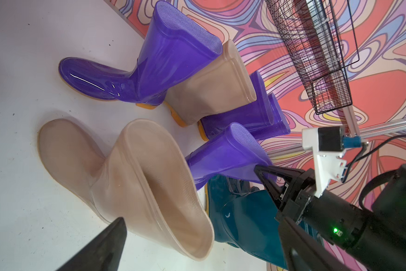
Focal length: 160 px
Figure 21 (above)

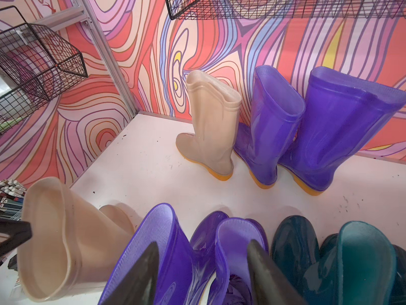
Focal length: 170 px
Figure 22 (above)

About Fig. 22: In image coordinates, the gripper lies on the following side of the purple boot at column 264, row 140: left.
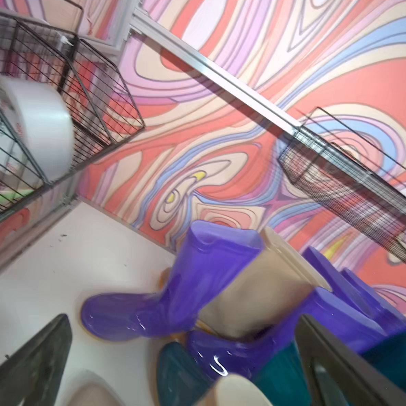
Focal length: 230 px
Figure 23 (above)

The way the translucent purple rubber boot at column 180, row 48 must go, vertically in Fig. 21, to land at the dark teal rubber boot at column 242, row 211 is down.
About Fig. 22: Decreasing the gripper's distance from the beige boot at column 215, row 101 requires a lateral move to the right.
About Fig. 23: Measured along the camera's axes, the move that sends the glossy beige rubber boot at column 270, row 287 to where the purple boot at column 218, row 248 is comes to 12.3 cm to the left, 9.6 cm up and 11.1 cm back.
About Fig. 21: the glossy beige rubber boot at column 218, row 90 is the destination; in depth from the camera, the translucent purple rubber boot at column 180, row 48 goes farther
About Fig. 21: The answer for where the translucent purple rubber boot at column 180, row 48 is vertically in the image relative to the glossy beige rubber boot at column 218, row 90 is up.
